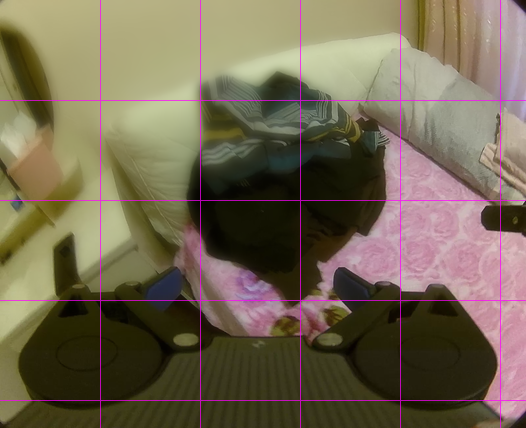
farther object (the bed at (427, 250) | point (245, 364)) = the bed at (427, 250)
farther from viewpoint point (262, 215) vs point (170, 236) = point (170, 236)
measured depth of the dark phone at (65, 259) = 49.2 centimeters
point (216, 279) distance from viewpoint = 51.7 centimeters
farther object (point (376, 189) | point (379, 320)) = point (376, 189)
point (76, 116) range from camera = 49.1 centimeters
